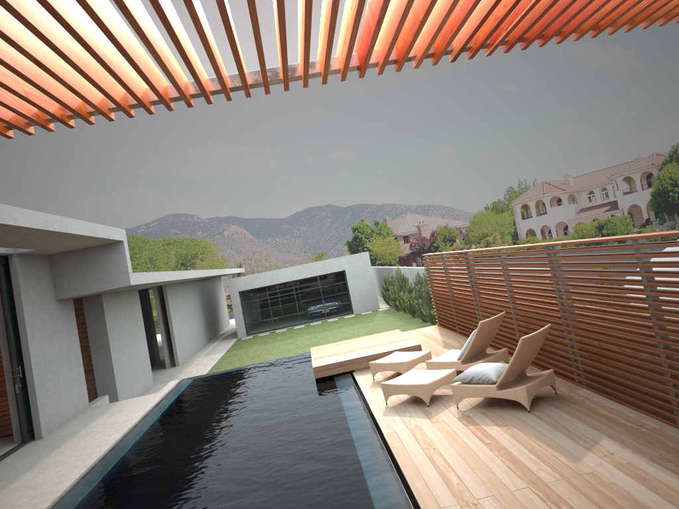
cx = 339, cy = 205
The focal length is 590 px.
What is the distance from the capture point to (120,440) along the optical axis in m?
8.94

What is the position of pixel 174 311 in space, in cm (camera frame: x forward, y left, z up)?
(2203, 622, -398)

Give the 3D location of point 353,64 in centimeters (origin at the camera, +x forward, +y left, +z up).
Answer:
(334, -8, 80)

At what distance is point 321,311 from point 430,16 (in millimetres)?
25606

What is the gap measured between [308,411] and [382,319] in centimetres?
1500

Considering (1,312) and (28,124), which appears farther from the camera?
(1,312)

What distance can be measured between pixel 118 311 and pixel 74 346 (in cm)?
330

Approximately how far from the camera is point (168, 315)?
70.2 feet

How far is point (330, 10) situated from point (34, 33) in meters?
1.13

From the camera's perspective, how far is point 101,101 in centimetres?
313

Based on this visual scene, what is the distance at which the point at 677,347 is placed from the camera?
5173 mm

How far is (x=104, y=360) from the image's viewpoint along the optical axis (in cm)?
1436

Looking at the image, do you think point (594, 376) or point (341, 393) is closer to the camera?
point (594, 376)

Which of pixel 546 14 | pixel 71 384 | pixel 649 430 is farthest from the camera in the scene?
pixel 71 384

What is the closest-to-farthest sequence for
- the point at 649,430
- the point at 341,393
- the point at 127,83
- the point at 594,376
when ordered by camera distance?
the point at 127,83 → the point at 649,430 → the point at 594,376 → the point at 341,393

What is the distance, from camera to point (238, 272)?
1305 inches

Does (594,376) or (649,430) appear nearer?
(649,430)

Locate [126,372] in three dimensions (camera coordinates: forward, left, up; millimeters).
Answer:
(15296, 5548, -4356)

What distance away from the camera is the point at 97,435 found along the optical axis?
31.4ft

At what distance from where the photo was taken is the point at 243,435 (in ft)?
25.7

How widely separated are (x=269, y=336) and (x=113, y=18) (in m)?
24.2

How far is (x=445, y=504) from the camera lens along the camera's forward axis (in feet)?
15.2

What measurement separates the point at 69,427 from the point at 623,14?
36.7ft
